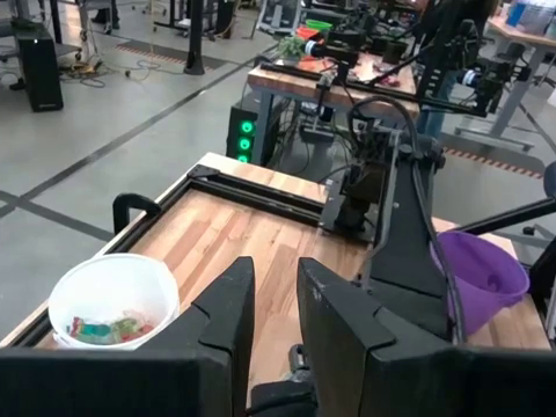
Comparing the spot at pixel (x=73, y=121) and the spot at pixel (x=418, y=279), the more distant object is the spot at pixel (x=73, y=121).
The camera sees the spot at pixel (x=423, y=233) at a depth of 0.3 metres.
The spot at pixel (x=555, y=31) and the spot at pixel (x=326, y=299) are 4.7 metres apart.
The estimated depth of the spot at pixel (x=555, y=31) from the camera is 3.7 metres.
Checking the spot at pixel (x=287, y=130) against the spot at pixel (x=510, y=125), the farther from the camera turns out to be the spot at pixel (x=510, y=125).
